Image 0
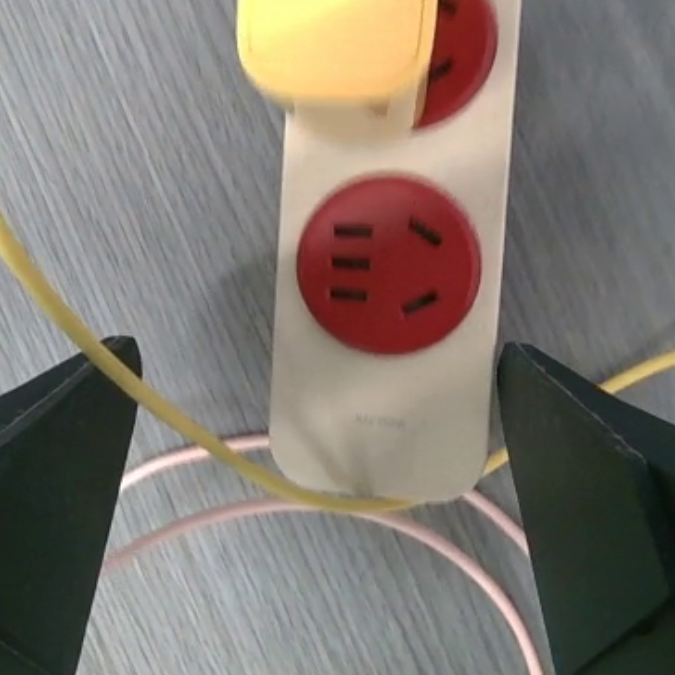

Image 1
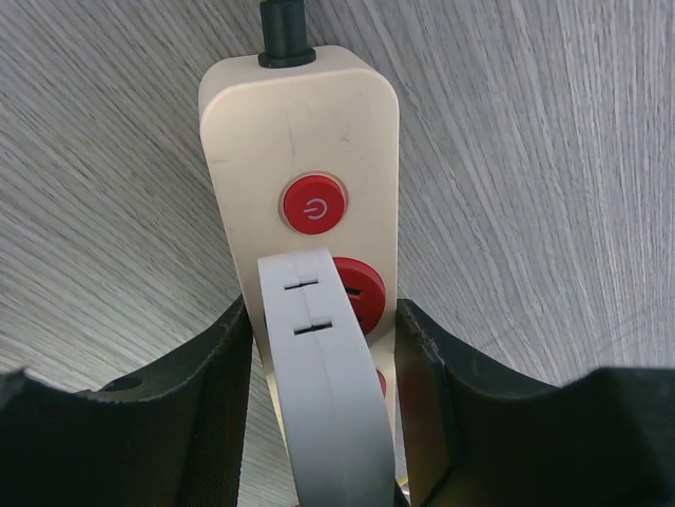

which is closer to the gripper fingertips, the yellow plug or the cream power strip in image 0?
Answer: the cream power strip
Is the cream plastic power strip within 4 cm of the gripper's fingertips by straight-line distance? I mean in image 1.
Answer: no
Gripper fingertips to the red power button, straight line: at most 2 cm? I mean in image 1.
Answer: no
